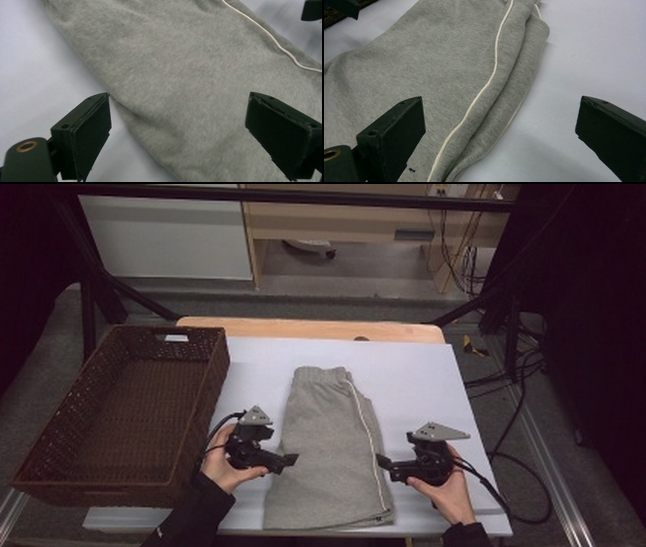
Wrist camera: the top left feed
[request] which one closer to camera, point <275, 65> or point <191, 88>?
A: point <275, 65> B: point <191, 88>
[reply] B
[request] which one closer to camera, point <228, 163> or the grey cloth @ <190, 57>?
A: point <228, 163> B: the grey cloth @ <190, 57>
[reply] A
[request] which one closer to camera, point <309, 130> or point <272, 51>?
A: point <272, 51> B: point <309, 130>
[reply] B
[request] How far is the grey cloth @ <190, 57> away from point <272, 51>?
A: 0.128 meters B: 0.219 meters
[reply] A
